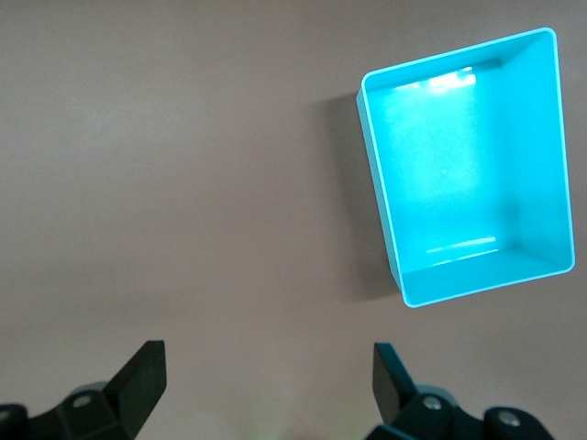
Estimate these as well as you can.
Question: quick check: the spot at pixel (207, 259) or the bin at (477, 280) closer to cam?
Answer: bin at (477, 280)

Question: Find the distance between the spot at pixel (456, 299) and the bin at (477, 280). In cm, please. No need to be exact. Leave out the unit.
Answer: 11

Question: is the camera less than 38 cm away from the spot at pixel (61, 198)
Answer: no

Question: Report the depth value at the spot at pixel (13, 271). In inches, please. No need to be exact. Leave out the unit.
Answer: 23

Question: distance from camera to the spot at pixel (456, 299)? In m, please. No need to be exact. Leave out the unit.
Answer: 0.60

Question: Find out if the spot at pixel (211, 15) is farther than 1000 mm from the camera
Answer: no

